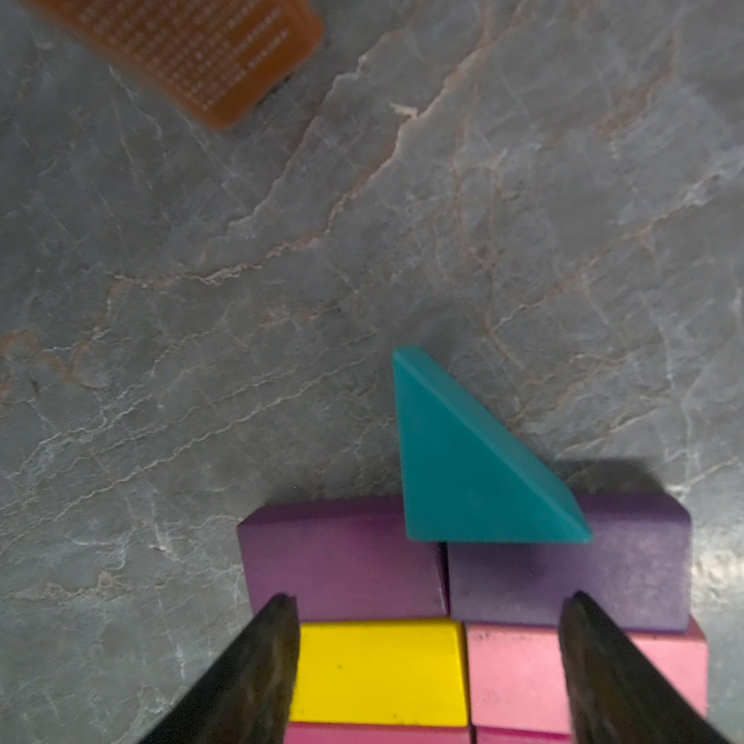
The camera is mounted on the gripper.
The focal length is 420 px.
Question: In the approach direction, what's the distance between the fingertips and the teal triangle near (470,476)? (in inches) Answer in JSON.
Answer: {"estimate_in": 0.5}

